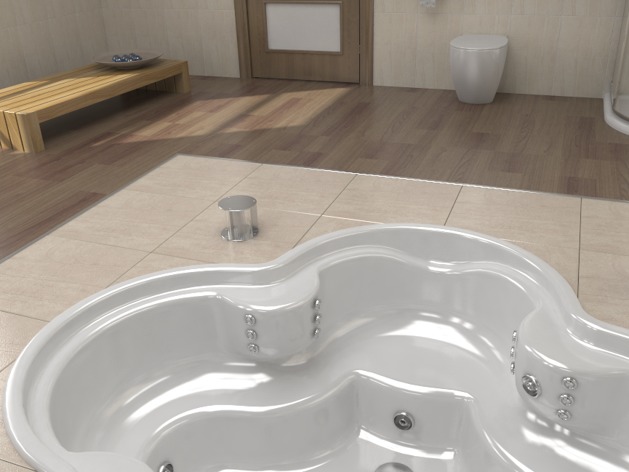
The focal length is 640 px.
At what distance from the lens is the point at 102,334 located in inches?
82.1

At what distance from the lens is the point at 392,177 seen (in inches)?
119

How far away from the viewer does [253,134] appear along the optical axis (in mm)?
3688

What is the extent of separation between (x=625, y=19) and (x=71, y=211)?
319cm

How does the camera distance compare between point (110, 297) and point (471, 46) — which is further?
point (471, 46)

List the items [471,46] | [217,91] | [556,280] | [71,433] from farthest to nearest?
[217,91] > [471,46] > [556,280] > [71,433]

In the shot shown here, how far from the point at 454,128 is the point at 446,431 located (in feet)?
6.30

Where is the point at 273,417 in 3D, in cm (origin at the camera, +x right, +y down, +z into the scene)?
(-14, 62, 222)

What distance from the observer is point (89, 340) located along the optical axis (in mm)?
2038

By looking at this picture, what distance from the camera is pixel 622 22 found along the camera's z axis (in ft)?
12.6

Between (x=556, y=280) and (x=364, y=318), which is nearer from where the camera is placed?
(x=556, y=280)

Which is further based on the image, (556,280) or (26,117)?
(26,117)

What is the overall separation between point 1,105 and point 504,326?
294 cm

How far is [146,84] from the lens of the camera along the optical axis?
4.23m

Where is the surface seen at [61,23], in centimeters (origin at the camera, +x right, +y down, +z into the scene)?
(-189, -159, 479)

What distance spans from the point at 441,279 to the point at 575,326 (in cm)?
65

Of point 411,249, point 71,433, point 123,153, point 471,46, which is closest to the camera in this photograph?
point 71,433

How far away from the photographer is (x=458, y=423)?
2291 millimetres

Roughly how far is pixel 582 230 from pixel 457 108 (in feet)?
5.76

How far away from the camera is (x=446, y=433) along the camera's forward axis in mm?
2318

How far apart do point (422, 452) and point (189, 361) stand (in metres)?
0.90

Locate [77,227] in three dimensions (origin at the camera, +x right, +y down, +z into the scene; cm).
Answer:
(-98, -4, 265)

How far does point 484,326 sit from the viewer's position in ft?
8.07
